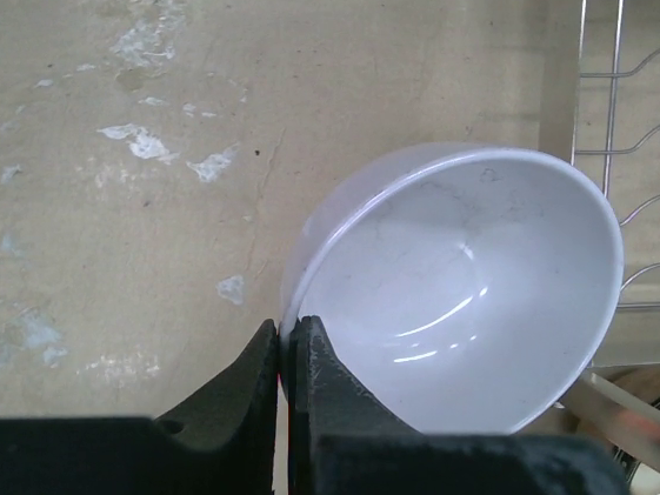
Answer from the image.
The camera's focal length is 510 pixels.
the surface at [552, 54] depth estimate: 11.5in
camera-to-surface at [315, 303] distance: 6.8in
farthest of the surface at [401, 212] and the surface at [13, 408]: The surface at [13, 408]
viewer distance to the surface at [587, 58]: 11.6in
